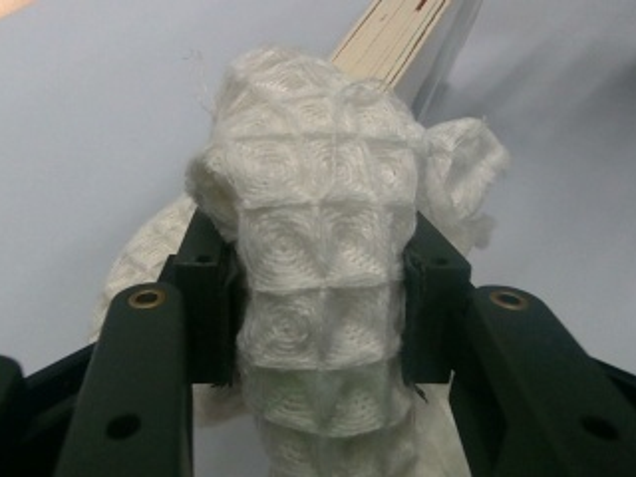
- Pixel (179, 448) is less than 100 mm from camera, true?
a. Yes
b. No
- a
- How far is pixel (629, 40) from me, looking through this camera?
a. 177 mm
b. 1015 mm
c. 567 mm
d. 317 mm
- d
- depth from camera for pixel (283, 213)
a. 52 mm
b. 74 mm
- b
